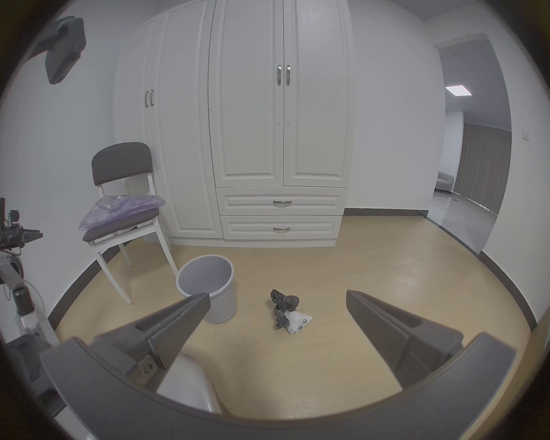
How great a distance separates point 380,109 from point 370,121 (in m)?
0.171

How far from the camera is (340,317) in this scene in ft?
1.877

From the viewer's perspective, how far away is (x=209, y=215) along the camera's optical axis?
0.923 m

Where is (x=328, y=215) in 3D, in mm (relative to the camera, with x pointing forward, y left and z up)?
(921, -347, 34)

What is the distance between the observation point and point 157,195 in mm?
846

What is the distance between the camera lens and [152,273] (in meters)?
0.760

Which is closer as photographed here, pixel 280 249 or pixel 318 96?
pixel 318 96

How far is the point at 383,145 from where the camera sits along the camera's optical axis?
1.181 m

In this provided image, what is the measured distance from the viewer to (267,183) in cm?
83.1

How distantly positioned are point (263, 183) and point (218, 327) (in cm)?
75.6

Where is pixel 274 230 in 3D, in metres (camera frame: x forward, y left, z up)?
(0.975, 0.000, -0.066)

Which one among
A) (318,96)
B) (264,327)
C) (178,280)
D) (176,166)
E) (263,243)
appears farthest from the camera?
(263,243)

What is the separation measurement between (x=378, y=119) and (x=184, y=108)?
159.9 cm

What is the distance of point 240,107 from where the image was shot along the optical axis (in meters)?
0.639

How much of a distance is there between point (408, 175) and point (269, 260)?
1.788 metres

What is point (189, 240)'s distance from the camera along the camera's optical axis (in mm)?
1024

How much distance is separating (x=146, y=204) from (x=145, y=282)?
0.524 meters

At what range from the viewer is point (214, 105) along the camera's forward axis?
0.626 metres

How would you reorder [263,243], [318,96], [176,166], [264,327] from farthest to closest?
[263,243], [176,166], [318,96], [264,327]

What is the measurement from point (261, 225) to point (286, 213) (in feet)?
0.590

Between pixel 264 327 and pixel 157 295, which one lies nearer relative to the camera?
pixel 264 327

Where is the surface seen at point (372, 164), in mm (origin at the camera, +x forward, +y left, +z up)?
(1280, -985, 563)
